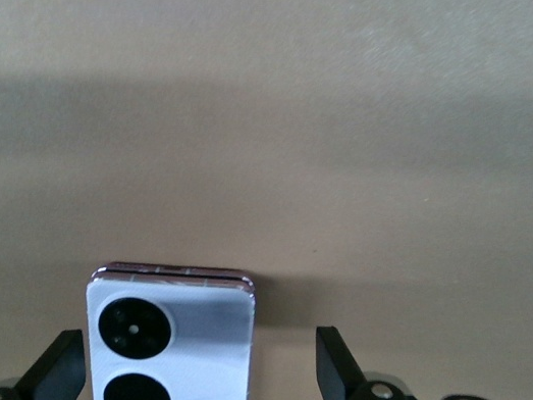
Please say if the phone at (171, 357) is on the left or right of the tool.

left

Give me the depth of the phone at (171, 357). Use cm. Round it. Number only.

17

